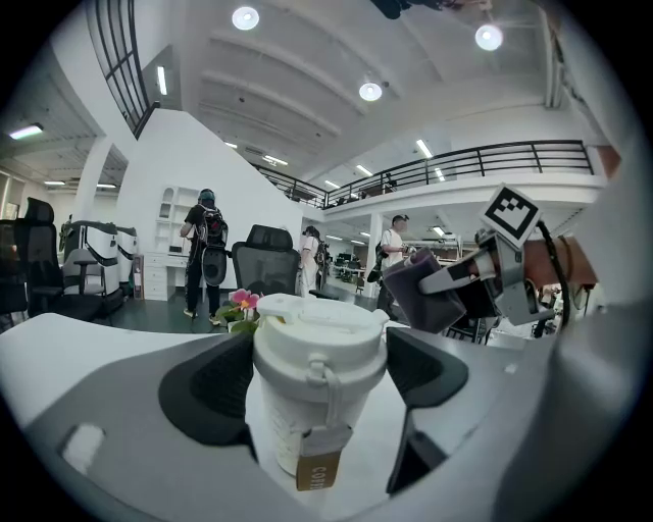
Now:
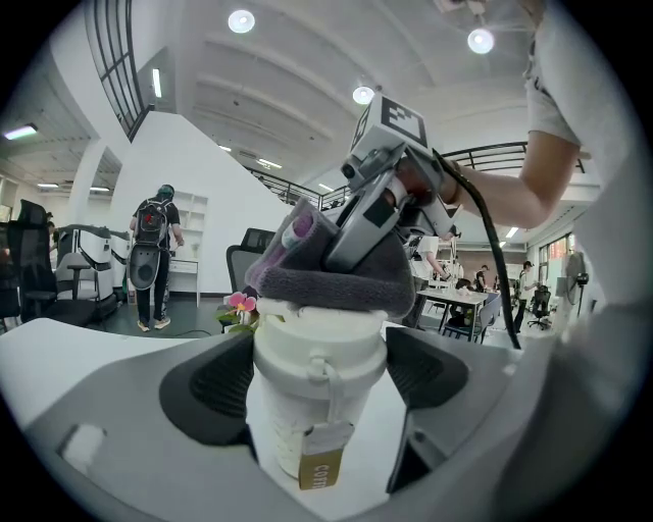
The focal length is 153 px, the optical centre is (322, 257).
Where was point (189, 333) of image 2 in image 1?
[195, 328]
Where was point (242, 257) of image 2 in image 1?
[247, 253]
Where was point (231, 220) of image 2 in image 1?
[237, 217]
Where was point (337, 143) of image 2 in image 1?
[343, 139]
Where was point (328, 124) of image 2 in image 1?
[334, 121]
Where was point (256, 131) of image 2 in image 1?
[262, 127]
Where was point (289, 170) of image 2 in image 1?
[295, 167]
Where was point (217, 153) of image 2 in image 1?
[224, 150]
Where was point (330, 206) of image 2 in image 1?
[336, 203]
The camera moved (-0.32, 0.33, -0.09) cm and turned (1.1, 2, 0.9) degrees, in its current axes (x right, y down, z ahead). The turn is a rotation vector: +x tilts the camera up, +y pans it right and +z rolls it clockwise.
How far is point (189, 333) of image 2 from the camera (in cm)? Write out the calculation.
In image 1: (195, 328)
Lens distortion: too large to triangulate
Depth ≈ 130.1 cm
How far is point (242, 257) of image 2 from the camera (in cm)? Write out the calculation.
In image 1: (247, 253)
Lens distortion: small
Without the rotation = (247, 253) rotated by (-1.1, -2, -0.9) degrees = (240, 257)
Shift in x = 240 - 242 = -2 px, too small to triangulate
Depth ≈ 99.6 cm
